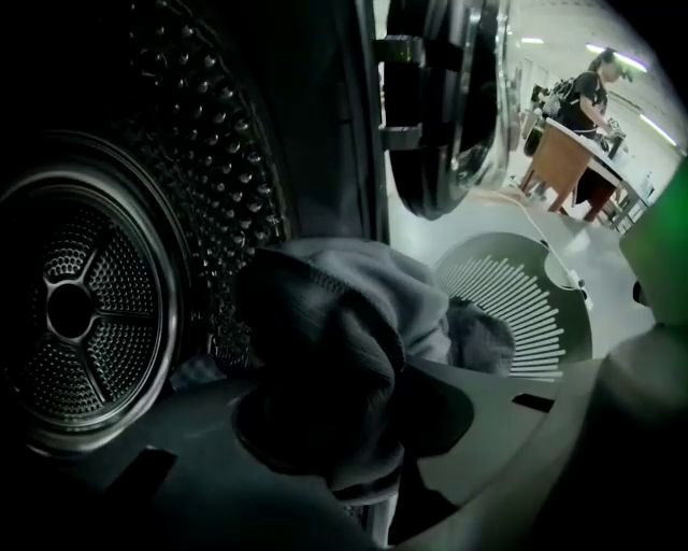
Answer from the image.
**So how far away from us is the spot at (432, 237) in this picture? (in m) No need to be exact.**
0.54 metres

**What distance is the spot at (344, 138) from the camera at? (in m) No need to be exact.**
0.09 metres

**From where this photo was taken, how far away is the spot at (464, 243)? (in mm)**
210 millimetres

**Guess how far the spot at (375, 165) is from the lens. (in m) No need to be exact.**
0.11 metres

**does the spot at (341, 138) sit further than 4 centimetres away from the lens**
yep

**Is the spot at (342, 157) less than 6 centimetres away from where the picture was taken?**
nope

